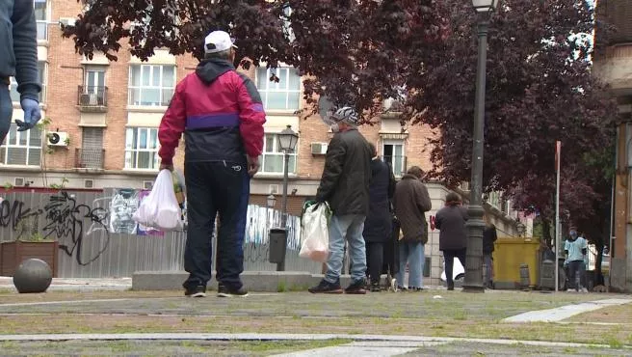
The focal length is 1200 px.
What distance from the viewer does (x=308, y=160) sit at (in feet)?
182

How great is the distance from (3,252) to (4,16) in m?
19.9

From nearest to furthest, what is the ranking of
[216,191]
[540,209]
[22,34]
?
1. [22,34]
2. [216,191]
3. [540,209]

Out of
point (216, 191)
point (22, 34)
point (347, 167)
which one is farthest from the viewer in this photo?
point (347, 167)

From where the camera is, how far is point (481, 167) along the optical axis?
16.5m

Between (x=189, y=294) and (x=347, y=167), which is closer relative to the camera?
(x=189, y=294)

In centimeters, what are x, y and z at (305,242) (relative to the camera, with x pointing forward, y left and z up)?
(1138, 10, -61)

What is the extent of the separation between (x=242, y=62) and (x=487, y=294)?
5093 mm

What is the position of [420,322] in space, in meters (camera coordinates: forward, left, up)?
(6.73, -0.59, -0.81)

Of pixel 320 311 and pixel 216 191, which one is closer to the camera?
pixel 320 311

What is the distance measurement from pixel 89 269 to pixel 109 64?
100ft

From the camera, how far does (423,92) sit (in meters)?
26.7

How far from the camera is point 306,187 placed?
182 ft

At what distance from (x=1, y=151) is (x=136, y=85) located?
6.89m

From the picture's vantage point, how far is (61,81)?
56.2 metres

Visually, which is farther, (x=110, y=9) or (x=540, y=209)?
(x=540, y=209)

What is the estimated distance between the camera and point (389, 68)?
16.8 m

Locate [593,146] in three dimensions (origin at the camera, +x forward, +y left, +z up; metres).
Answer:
(26.30, -6.11, 0.71)

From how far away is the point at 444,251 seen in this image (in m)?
18.0

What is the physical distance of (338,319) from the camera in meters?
6.75

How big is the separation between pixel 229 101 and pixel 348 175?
2.84 metres

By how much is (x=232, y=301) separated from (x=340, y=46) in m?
8.37

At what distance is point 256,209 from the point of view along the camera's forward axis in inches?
1153
